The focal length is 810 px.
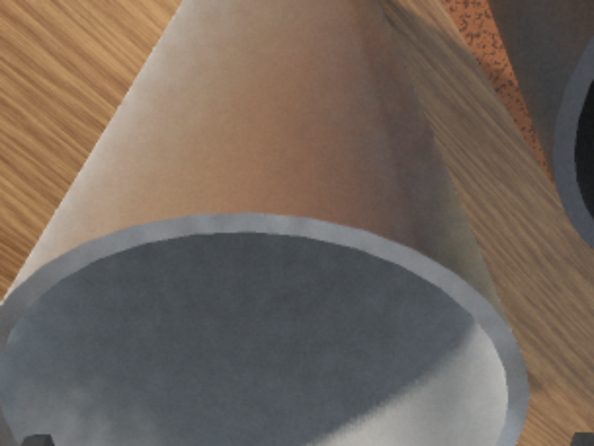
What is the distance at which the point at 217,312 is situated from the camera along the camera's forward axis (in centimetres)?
17.6

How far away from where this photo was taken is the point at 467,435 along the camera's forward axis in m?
0.132

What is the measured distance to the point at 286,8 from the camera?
15.2 cm

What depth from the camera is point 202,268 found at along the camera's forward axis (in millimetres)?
181

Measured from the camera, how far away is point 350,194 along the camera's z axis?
0.332 ft

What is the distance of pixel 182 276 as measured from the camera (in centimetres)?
17.6

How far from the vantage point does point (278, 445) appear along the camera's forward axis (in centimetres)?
15.7

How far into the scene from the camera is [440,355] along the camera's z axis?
0.478ft
